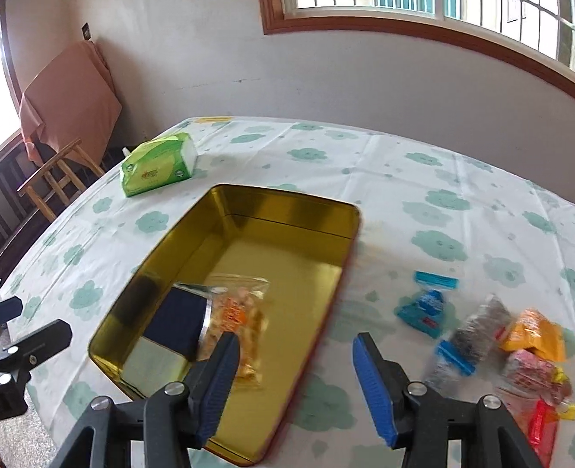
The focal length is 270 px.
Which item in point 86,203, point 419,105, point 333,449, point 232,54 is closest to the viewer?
point 333,449

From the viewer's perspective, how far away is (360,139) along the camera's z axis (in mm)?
471

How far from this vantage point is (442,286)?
0.202m

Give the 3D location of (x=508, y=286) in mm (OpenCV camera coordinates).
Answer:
(243, 49, 214)

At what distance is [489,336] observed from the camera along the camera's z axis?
15.7 centimetres

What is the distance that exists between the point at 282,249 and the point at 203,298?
9.9cm

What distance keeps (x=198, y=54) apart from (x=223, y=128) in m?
1.072

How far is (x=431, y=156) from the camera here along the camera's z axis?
41.5 cm

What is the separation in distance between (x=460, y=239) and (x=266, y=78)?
123.1 cm

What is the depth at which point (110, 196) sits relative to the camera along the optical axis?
44.4 centimetres

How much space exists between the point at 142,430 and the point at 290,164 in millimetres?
404

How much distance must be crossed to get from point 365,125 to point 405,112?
0.642 ft

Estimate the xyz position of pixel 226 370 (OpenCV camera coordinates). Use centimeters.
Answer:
(-2.4, 5.2, 9.0)

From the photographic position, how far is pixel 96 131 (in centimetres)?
161.3

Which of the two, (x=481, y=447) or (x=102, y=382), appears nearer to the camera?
(x=481, y=447)

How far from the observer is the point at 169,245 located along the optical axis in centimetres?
25.4

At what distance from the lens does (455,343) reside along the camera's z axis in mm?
174

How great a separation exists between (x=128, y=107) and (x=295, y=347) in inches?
93.60

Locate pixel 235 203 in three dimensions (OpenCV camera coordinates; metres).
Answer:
(-0.061, -0.037, 0.310)

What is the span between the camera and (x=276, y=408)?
0.168m

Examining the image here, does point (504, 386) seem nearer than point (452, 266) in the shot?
Yes

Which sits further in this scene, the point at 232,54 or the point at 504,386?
the point at 232,54

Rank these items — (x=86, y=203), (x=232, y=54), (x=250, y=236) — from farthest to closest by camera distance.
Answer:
(x=232, y=54) > (x=86, y=203) > (x=250, y=236)
